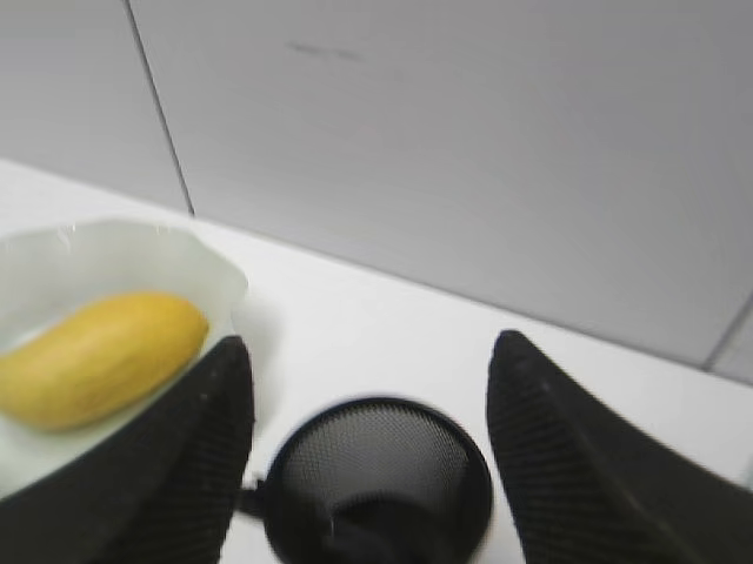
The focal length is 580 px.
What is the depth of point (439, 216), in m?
0.36
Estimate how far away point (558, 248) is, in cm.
33.9
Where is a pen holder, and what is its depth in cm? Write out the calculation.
Position in the image: (377, 476)
Opposite edges: (265, 480), (491, 480)
Span in the image = 491 - 265 = 226 px
Actual span ≈ 8.1 cm
Depth = focal length × actual span / span in the image = 580 × 8.1 / 226 = 20.8 cm
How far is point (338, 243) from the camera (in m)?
0.42
